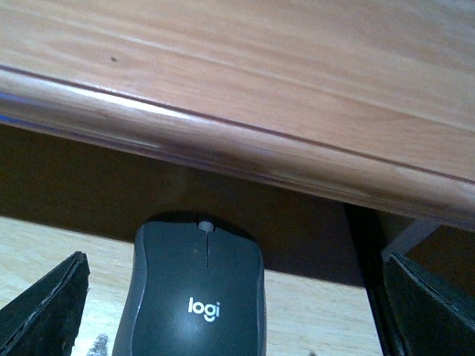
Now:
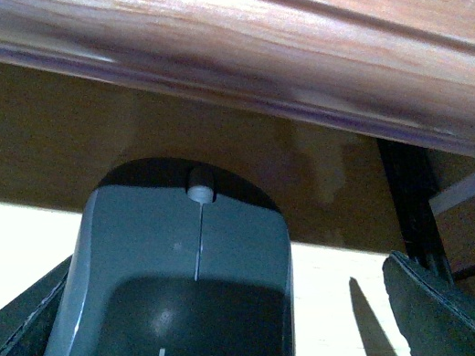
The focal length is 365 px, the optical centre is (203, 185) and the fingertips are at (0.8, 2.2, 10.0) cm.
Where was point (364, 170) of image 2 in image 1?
[334, 230]
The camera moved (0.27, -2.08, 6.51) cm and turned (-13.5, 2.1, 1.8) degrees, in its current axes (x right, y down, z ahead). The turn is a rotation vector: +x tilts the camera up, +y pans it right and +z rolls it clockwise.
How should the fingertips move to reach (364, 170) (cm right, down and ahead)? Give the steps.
Same point in image 1: (334, 230)
Lens distortion: small
Corrected for the turn = (334, 230) rotated by (13.5, -2.1, -1.8) degrees = (319, 140)
Shift in x = 319 − 364 = -45 px
Pixels from centre = 319 − 203 = 116 px
Depth = (focal length × move right − pixels from centre × move ahead) / shift = (365 × 0.27 − 116 × 6.51) / (-45) = (98.55 − 755.16) / (-45) = -656.61 / (-45) = 14.6 cm
Right of the camera = (x − centre x) × depth / focal length = (364 − 203) × 14.6 / 365 = 6.4 cm
Down from the camera = (y − centre y) × depth / focal length = (170 − 185) × 14.6 / 365 = -0.6 cm
Offset = (right, down, depth) − fingertips = (6.4, -0.6, 14.6) − (0.8, 2.2, 10.0) = (5.6, -2.8, 4.6) cm
Would closing now pinch that exact spot? no
